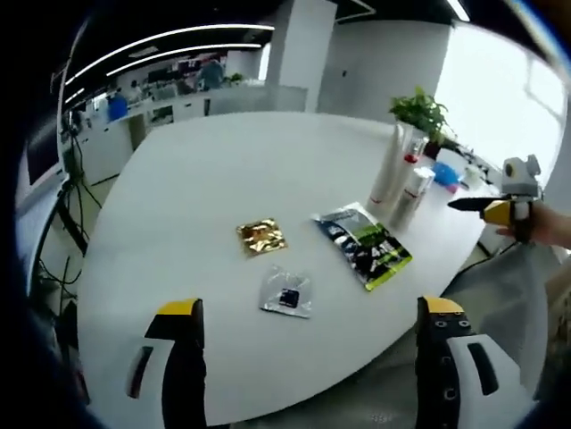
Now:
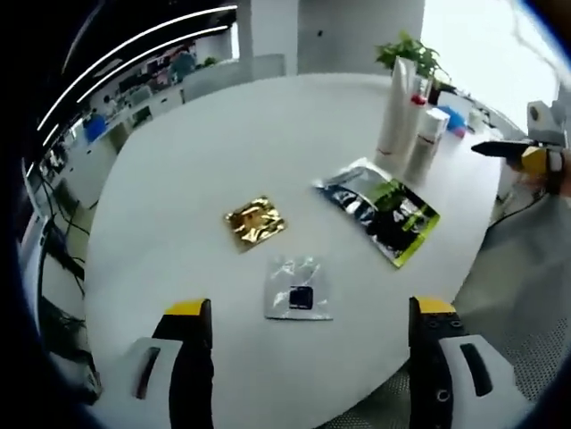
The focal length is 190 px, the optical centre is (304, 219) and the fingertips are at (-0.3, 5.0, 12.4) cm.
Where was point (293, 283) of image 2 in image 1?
[285, 287]
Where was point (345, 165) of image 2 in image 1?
[341, 206]
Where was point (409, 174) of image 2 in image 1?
[393, 221]
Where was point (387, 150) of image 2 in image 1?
[378, 199]
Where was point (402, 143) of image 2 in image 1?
[391, 194]
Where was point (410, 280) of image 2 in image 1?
[378, 301]
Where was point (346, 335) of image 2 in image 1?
[321, 333]
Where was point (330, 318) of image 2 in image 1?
[310, 317]
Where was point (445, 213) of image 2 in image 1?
[418, 255]
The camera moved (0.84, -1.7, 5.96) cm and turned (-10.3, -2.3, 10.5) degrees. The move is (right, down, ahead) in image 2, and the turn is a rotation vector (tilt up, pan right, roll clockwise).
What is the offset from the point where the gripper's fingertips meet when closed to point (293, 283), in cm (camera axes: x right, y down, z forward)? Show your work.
Match in image 1: (285, 287)
Lens distortion: small
Without the rotation = (285, 287) rotated by (10.3, 2.3, -10.5) degrees = (302, 252)
Disparity in y = 252 - 283 = -31 px
Pixels from centre = 252 - 219 = 33 px
Depth = (focal length * move down - pixels from centre * move ahead) / disparity = (190 * (-1.7) - 33 * 5.96) / (-31) = (-323 - 196.68) / (-31) = -519.68 / (-31) = 16.8 cm
Right of the camera: about -1.0 cm
Down from the camera: about 5.9 cm
Offset = (right, down, depth) - fingertips = (-1.0, 5.9, 16.8) - (-0.3, 5.0, 12.4) = (-0.7, 0.9, 4.4) cm
Would the fingertips close on that exact spot? no
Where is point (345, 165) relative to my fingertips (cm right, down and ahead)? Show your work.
Match in image 1: (341, 206)
Lens distortion: small
Without the rotation = (341, 206) rotated by (10.3, 2.3, -10.5) degrees = (344, 163)
Disparity in y = 163 - 165 = -2 px, too small to triangulate
Estimated depth: about 29.1 cm
Right of the camera: about 6.7 cm
Down from the camera: about -8.7 cm
Offset = (right, down, depth) - fingertips = (6.7, -8.7, 29.1) - (-0.3, 5.0, 12.4) = (7.0, -13.7, 16.7) cm
Would the fingertips close on that exact spot? no
